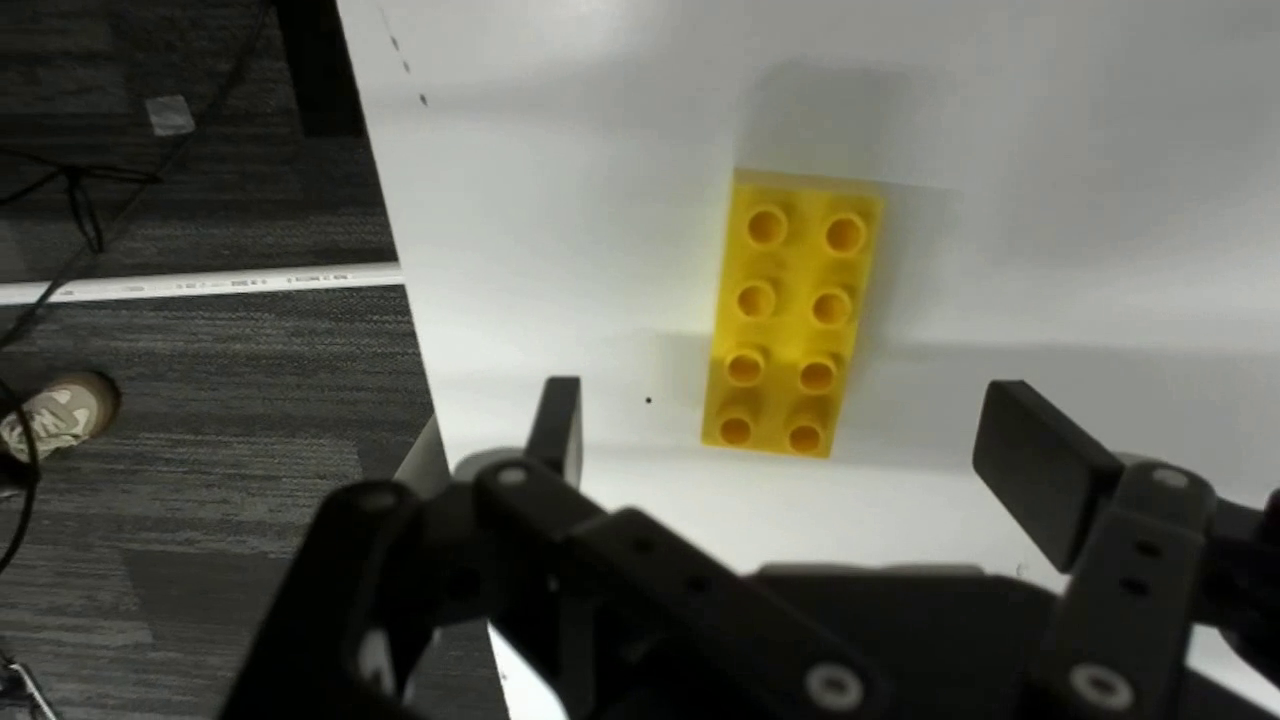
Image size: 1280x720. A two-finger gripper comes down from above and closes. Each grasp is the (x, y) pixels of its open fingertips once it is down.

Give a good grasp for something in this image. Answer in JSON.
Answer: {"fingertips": [[670, 299], [891, 321]]}

